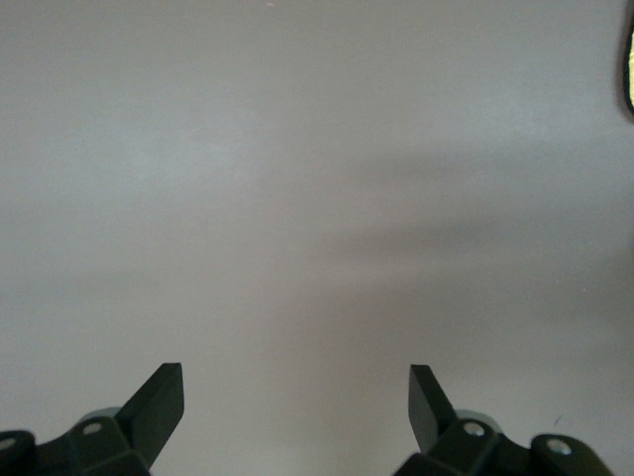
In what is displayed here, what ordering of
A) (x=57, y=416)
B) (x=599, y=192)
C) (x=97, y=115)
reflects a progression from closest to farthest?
(x=97, y=115), (x=599, y=192), (x=57, y=416)

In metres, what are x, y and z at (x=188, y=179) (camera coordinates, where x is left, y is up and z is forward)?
(0.162, 0.077, 0.473)

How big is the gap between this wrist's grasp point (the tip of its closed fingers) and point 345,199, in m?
0.342

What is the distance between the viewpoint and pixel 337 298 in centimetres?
51.0

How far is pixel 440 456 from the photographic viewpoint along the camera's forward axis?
93 millimetres

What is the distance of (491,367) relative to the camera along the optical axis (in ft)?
1.771

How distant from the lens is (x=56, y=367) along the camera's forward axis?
0.520 meters

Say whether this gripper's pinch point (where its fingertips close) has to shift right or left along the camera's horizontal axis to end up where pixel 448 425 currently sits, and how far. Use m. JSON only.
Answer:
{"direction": "right", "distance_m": 0.048}

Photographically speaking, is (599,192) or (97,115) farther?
(599,192)

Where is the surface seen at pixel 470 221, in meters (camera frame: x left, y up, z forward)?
(-0.194, 0.027, 0.495)

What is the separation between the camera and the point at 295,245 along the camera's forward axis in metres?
0.493

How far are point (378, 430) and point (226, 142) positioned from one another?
1.482 feet

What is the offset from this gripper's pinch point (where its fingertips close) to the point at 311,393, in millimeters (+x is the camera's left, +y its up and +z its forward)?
(2, -150, 374)

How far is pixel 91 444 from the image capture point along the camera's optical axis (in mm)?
99

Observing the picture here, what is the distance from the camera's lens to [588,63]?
18.10 inches

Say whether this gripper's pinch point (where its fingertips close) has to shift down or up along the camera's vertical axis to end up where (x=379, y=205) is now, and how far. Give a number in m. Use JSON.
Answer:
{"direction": "up", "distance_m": 0.108}

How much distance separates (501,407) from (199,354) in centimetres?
43.8

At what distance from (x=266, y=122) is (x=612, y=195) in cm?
45.3

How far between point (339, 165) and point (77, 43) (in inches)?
13.10

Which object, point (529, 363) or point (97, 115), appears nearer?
point (97, 115)

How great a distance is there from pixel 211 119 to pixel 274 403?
38.8cm

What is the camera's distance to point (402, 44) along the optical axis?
1.472 feet

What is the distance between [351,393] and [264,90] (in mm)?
417

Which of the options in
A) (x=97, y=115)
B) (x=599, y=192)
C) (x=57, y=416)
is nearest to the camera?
(x=97, y=115)

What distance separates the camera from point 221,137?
46.4cm

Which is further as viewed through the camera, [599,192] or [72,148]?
[599,192]

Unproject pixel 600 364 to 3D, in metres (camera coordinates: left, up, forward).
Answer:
(-0.402, -0.175, 0.544)
